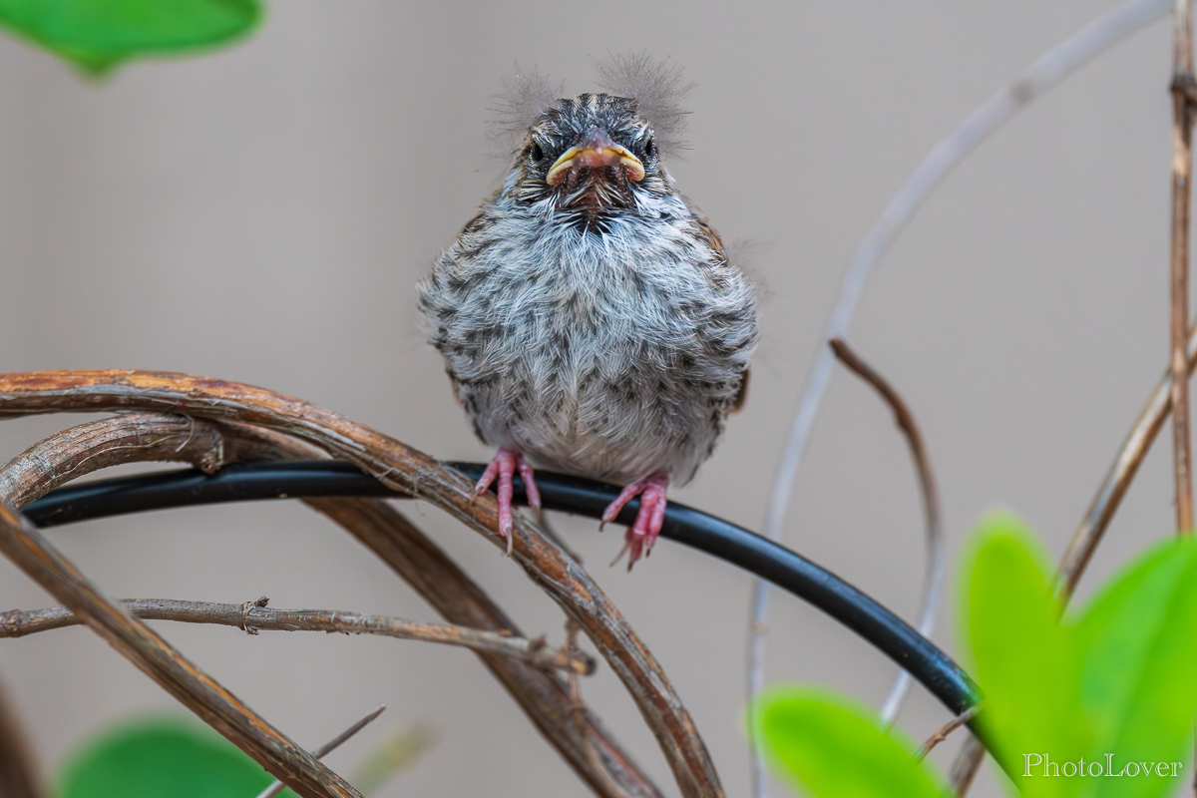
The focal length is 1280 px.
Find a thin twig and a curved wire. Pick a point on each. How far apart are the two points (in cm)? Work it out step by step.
Thin twig: pixel (927, 511), depth: about 25.1 cm
Curved wire: pixel (557, 497), depth: about 19.3 cm
Gap in the image plane: about 7.1 cm
Depth gap = 25.1 - 19.3 = 5.8 cm
Total distance = sqrt(gap in the image plane^2 + depth gap^2) = sqrt(7.1^2 + 5.8^2) = 9.2 cm
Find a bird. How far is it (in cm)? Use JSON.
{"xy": [595, 303], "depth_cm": 20.9}
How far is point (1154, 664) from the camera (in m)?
0.113
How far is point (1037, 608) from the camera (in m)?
0.107
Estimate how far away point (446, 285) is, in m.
0.218
